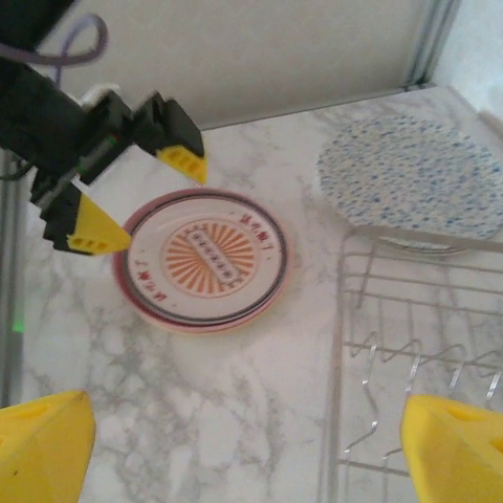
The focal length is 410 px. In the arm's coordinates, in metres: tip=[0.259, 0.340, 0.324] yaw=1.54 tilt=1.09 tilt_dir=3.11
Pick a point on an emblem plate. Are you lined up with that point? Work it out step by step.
Emblem plate: at (203, 259)
Where the gripper would land if lowered vertically: below the picture
Gap right in the picture ~ -0.050 m
Gap up in the picture ~ 0.262 m
Picture right, in the arm's axes = (cos(yaw), sin(yaw)) = (cos(1.54), sin(1.54)) = (0.031, 1.000)
Picture up, in the arm's axes = (-sin(yaw), cos(yaw)) = (-1.000, 0.031)
Move = gap right * picture right + gap up * picture up = -0.050 * (0.031, 1.000) + 0.262 * (-1.000, 0.031) = (-0.264, -0.042) m
New position = tip + move = (0.259, 0.340) + (-0.264, -0.042) = (-0.005, 0.298) m
Distance to move = sqrt((-0.264)**2 + (-0.042)**2) = 0.267 m
Lined up (within 0.02 m)? 0.267 >= 0.02, so no
